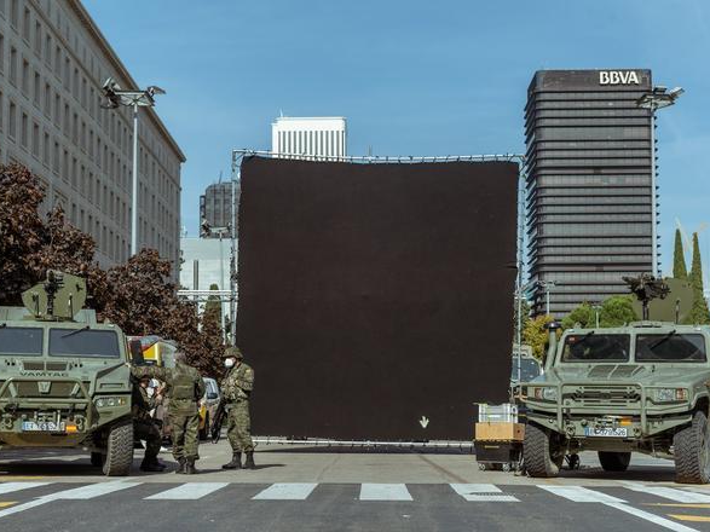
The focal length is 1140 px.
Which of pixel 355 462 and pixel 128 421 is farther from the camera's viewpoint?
pixel 355 462

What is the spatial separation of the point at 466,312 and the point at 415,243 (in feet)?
5.56

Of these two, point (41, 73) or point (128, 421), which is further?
point (41, 73)

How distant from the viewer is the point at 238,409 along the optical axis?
17797mm

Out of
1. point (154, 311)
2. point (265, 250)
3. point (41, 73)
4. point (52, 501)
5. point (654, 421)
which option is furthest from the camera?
point (41, 73)

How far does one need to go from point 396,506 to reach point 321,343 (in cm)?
1138

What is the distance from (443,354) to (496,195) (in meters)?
3.37

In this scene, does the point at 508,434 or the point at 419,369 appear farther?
the point at 419,369

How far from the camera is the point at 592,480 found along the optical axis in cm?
1580

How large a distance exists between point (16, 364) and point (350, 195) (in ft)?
28.3

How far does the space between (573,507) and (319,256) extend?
1189 cm

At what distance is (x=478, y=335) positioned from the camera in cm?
2251

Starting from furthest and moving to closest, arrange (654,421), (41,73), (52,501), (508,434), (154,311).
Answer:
(41,73) > (154,311) > (508,434) > (654,421) > (52,501)

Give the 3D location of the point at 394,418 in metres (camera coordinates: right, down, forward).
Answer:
(0.79, 3.02, 22.43)

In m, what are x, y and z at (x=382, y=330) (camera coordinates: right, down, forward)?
(0.55, 1.28, 22.47)

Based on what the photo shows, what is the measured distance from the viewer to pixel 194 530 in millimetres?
9137

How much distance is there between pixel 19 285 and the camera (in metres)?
28.2

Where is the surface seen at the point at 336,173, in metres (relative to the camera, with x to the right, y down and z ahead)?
(-0.36, -1.85, 22.67)

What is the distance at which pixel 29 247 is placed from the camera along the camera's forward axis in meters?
27.6

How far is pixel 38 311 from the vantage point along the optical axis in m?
18.5

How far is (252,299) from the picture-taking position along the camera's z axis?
22326 mm

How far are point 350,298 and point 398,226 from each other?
5.62 feet

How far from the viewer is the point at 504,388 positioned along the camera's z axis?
886 inches
